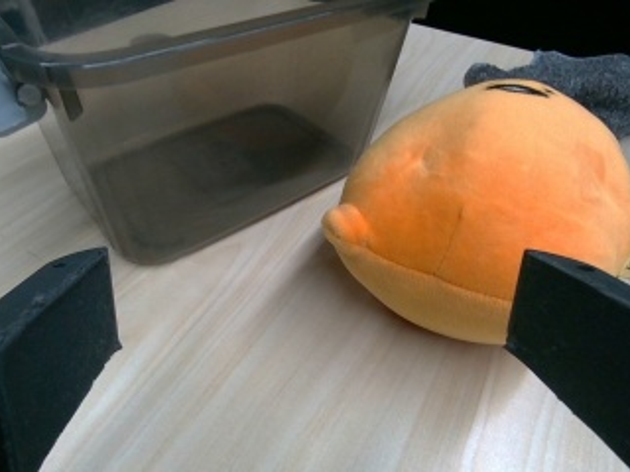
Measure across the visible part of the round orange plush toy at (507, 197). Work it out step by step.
Actual span ~ 12.6 cm
Opposite edges: (364, 286), (611, 133)
Span in the image = sqrt((611 - 364)**2 + (286 - 133)**2) = 291 px
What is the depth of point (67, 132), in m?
0.179
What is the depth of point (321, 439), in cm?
18.2
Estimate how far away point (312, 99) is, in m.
0.236
